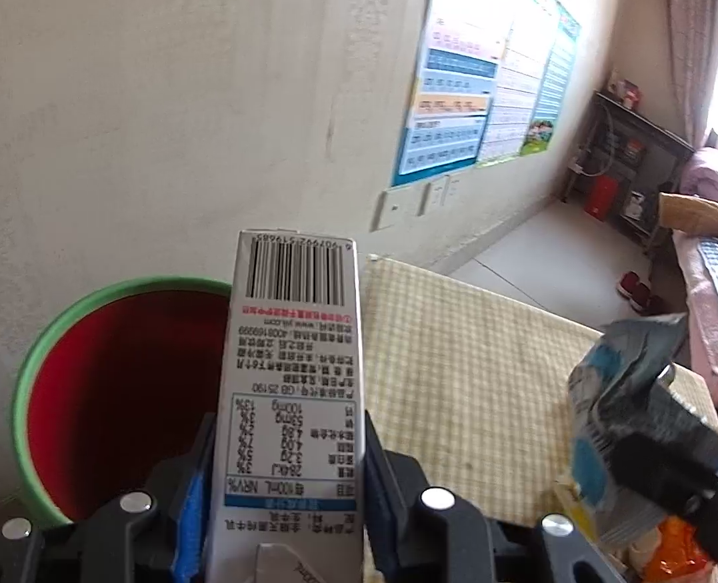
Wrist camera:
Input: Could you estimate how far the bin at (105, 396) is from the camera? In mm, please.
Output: Close to 324mm.
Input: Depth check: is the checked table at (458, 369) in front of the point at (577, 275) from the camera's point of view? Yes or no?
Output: Yes.
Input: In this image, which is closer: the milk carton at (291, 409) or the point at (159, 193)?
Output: The milk carton at (291, 409) is in front.
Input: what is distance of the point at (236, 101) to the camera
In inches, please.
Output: 16.7in or so.
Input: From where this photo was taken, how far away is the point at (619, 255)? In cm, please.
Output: 191.1cm.
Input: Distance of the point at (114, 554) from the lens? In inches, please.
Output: Looks like 2.0in.
